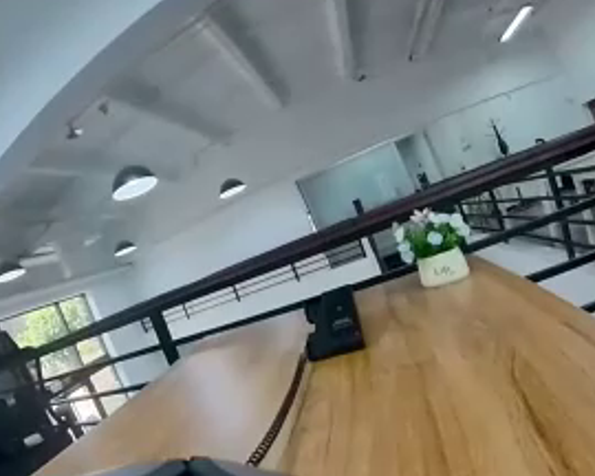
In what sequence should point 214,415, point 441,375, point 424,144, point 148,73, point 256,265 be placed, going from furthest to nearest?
1. point 424,144
2. point 148,73
3. point 256,265
4. point 214,415
5. point 441,375

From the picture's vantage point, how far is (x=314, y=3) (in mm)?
3843

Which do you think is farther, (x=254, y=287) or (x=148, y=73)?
(x=254, y=287)

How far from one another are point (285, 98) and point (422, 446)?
6153mm

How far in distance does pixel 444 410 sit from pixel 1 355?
2.113 m

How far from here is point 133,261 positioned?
21.239 ft

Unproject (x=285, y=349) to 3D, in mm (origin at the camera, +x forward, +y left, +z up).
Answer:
(820, 22, -278)

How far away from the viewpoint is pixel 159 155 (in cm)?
529.7

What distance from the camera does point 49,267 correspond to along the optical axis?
4857 millimetres

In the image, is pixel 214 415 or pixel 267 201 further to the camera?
pixel 267 201

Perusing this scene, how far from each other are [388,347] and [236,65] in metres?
4.603

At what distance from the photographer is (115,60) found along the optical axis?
143.5 cm

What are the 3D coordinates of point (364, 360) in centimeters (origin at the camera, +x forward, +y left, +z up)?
(61.9, -13.4, -22.4)

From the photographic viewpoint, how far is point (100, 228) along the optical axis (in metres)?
5.693

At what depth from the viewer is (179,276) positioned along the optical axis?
6531mm

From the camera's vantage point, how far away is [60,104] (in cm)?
147.0

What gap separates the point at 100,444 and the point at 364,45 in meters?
5.688

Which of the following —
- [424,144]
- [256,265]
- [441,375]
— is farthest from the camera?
[424,144]

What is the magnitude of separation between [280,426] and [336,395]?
0.106 m

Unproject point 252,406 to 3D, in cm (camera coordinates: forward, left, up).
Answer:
(55.4, 6.9, -30.3)

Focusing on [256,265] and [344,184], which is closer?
[256,265]

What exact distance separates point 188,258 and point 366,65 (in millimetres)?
4805

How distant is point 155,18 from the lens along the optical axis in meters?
1.332
